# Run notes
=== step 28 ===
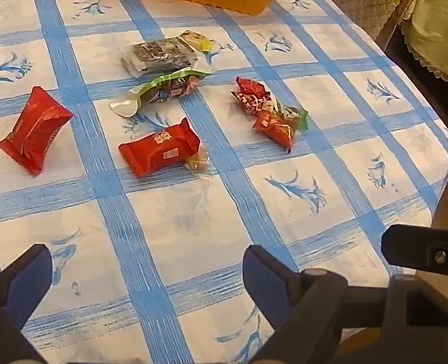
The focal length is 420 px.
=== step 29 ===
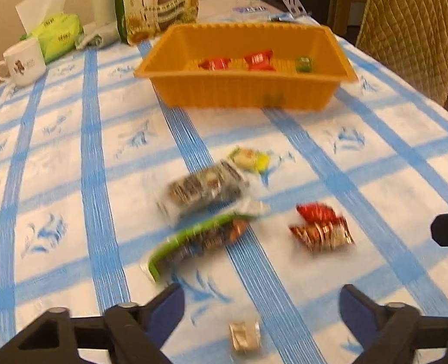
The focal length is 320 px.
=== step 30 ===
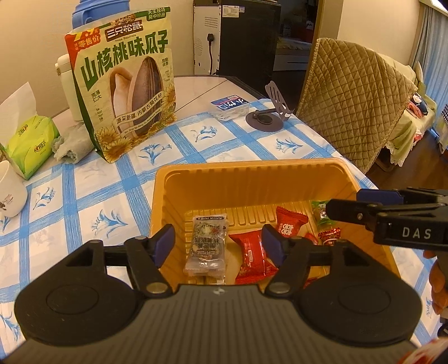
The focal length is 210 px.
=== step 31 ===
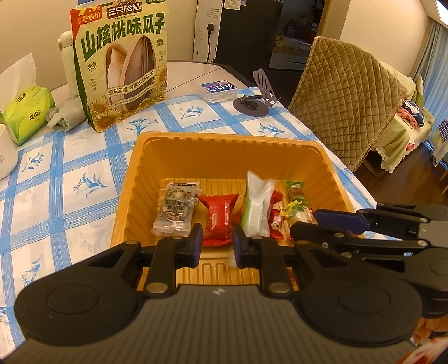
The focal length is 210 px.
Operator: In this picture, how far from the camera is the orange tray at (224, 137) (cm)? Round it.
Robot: 28
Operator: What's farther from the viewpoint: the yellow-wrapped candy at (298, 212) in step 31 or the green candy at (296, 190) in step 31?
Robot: green candy
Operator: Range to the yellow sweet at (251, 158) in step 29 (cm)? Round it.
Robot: 33
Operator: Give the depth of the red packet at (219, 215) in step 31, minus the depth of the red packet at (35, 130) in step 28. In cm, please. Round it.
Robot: -8
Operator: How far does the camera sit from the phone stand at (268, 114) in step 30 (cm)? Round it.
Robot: 48
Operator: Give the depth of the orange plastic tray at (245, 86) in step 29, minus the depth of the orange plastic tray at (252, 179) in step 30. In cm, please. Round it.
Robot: 11
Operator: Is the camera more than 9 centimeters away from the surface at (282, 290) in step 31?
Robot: No
